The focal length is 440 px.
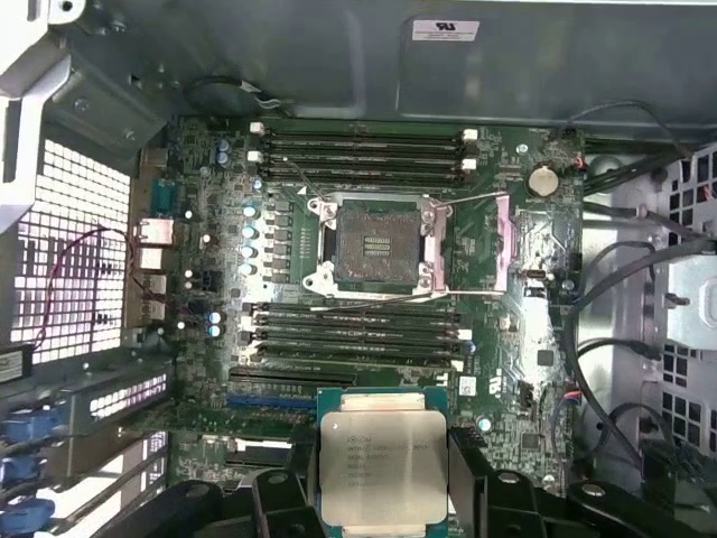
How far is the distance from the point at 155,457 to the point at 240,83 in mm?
255

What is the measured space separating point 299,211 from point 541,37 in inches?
7.25

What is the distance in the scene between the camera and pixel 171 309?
12.49 inches

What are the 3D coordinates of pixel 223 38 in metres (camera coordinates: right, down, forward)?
(-0.068, -0.119, 0.223)

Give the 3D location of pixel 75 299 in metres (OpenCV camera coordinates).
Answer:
(-0.155, 0.014, 0.241)

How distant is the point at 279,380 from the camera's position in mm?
313

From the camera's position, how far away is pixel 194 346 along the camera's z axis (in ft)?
1.05

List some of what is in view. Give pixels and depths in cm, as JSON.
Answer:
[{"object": "cpu", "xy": [380, 466], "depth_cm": 14.3}, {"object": "socket", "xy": [380, 246], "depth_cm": 31.4}]

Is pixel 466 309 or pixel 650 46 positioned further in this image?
pixel 466 309

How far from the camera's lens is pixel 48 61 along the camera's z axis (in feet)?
0.62

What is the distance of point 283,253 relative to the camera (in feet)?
1.04

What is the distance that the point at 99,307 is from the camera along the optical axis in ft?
0.86

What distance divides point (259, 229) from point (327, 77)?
11.5 centimetres

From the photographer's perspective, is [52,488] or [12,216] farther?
[52,488]

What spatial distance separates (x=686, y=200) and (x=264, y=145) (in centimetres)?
29.0

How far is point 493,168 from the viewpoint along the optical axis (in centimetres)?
31.4

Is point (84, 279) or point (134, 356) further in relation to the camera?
point (134, 356)

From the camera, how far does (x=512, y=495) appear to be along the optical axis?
10.1 cm
